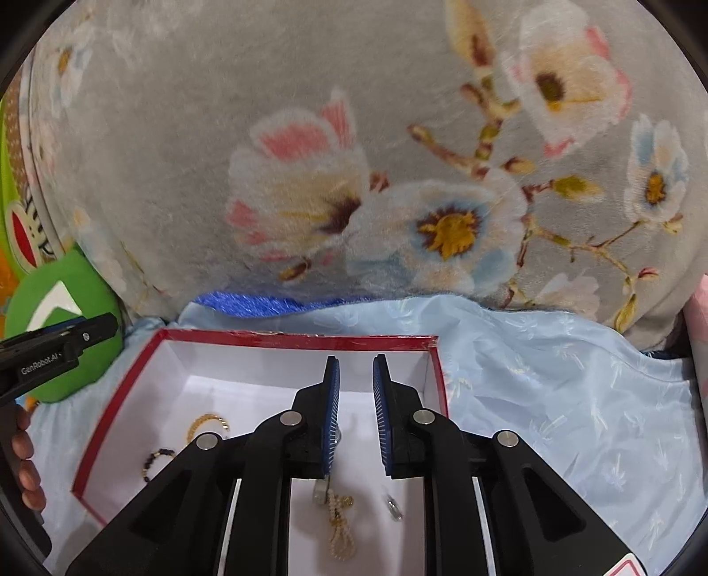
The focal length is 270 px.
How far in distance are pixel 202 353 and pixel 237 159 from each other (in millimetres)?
223

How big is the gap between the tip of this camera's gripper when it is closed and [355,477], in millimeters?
162

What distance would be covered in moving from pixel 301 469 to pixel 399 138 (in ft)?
0.829

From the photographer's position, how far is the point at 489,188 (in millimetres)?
235

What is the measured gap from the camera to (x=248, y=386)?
1.022ft

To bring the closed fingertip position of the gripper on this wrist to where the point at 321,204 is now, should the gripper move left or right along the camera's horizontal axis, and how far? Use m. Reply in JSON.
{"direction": "left", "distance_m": 0.036}

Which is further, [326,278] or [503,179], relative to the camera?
[326,278]

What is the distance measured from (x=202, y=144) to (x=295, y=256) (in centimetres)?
17.7

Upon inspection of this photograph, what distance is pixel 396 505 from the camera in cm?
19.5

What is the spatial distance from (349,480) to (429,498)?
0.686ft

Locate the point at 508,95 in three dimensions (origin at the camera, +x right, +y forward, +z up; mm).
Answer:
(135, 165, 179)

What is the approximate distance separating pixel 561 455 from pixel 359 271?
12.91 inches

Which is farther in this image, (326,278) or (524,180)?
(326,278)

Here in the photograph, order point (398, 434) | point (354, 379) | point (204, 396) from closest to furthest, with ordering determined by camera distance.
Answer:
point (398, 434) → point (354, 379) → point (204, 396)

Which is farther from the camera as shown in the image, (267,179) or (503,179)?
(267,179)

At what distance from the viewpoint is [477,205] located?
251 mm

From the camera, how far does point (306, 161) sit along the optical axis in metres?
0.240

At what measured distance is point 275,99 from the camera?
0.194 m

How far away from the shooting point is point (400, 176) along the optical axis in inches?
9.67

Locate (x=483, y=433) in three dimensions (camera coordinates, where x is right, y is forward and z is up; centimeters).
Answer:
(13.6, 24.2, -14.3)

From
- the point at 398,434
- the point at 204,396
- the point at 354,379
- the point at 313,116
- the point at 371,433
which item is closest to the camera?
the point at 398,434

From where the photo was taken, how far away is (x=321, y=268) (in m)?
0.340

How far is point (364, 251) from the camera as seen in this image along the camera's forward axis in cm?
31.7

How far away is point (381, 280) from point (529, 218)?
19.8cm

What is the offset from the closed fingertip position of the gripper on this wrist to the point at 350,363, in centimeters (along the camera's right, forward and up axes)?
(-0.6, 13.3, -2.7)

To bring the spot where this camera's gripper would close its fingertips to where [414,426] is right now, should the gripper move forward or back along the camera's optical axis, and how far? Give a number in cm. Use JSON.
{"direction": "back", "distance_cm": 5.5}

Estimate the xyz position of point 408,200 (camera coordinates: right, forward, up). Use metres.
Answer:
(0.053, 0.263, 0.099)
